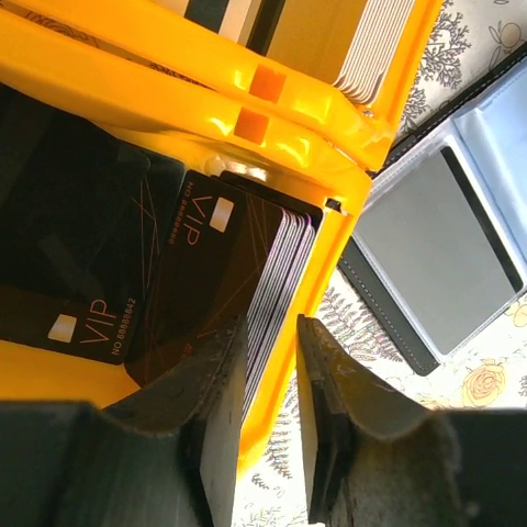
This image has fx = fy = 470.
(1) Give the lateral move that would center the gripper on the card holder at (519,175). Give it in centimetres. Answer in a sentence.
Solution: The off-center distance of the card holder at (519,175) from the gripper centerline is 10.9 centimetres to the right.
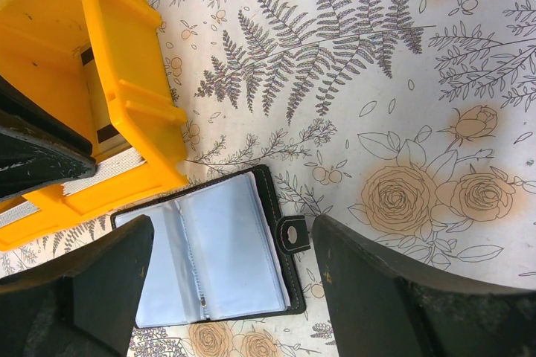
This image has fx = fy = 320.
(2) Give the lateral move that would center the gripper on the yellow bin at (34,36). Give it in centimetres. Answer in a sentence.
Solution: The off-center distance of the yellow bin at (34,36) from the gripper centerline is 16.8 centimetres to the left.
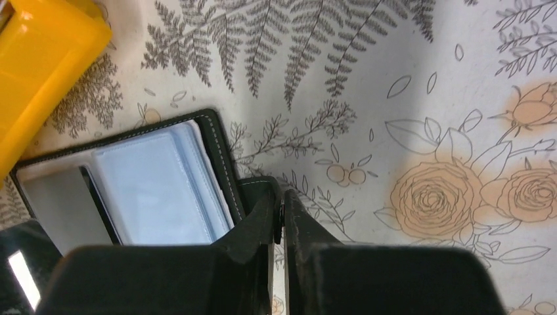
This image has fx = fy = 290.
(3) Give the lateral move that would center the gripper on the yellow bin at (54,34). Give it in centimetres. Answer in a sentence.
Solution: The off-center distance of the yellow bin at (54,34) from the gripper centerline is 9.1 centimetres to the left.
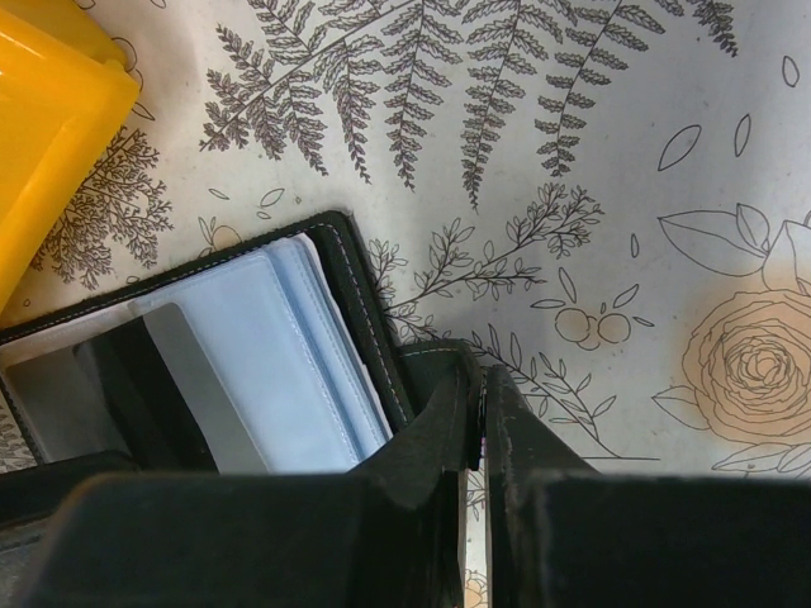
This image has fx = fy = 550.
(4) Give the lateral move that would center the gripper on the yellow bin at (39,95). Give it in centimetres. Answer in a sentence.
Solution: The off-center distance of the yellow bin at (39,95) from the gripper centerline is 9.8 centimetres to the left.
